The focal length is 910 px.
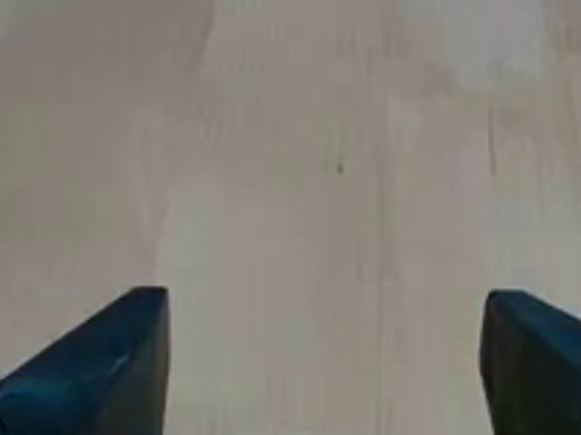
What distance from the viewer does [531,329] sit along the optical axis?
0.094 m

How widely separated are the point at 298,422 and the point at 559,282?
7.3cm

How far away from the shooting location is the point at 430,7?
257 mm

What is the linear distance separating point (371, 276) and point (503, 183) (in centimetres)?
4.9

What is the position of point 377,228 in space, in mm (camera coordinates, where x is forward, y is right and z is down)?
(201, 19, 2)

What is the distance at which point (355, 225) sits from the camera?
7.88 inches

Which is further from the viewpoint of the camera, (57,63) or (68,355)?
(57,63)

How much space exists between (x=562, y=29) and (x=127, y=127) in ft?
0.452

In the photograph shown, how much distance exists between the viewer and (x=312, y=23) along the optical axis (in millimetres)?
239

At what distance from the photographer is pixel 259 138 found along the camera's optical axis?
20.8 cm

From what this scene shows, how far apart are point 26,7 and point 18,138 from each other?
43 mm

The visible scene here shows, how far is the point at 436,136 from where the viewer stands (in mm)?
224

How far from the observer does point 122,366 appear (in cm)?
8.1

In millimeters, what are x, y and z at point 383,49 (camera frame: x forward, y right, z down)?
(240, 24, -44)

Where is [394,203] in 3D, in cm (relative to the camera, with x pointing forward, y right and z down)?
(20.8, 2.3, -0.3)

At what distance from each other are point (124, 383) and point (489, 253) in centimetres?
13.9

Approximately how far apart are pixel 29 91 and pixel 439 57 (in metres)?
0.109

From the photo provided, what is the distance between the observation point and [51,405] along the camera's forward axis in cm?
7.3

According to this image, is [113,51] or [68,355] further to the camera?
[113,51]

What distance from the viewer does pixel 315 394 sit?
17.2cm

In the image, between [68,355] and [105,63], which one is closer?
[68,355]
